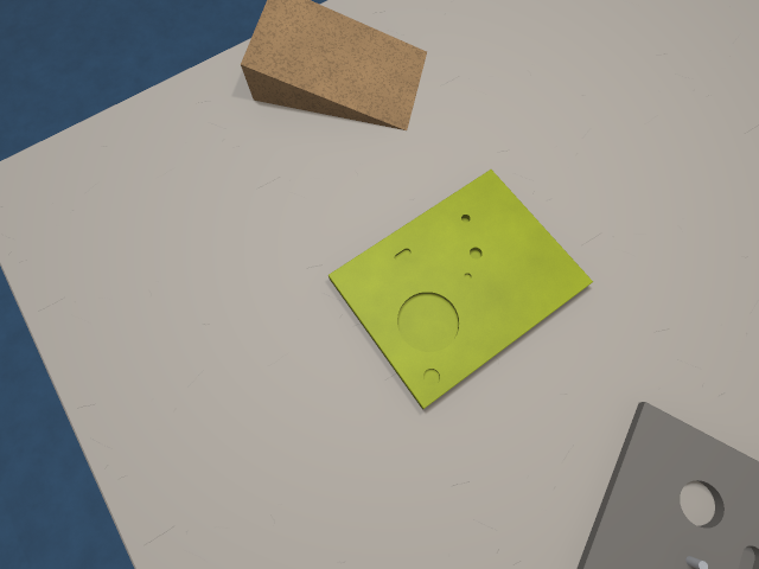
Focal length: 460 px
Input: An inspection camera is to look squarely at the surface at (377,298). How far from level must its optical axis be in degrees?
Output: 90
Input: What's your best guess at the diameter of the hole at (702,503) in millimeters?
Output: 29
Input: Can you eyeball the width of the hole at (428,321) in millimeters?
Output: 47
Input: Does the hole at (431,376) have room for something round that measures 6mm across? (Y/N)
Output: Y.
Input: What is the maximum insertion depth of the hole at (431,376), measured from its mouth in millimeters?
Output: 3
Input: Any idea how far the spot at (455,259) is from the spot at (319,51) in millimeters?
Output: 224
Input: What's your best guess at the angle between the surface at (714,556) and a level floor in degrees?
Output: 0
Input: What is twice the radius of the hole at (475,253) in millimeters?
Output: 10
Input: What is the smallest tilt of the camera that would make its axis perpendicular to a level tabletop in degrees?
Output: 19
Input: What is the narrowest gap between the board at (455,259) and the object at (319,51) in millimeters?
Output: 78
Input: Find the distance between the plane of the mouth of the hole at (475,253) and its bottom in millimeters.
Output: 6
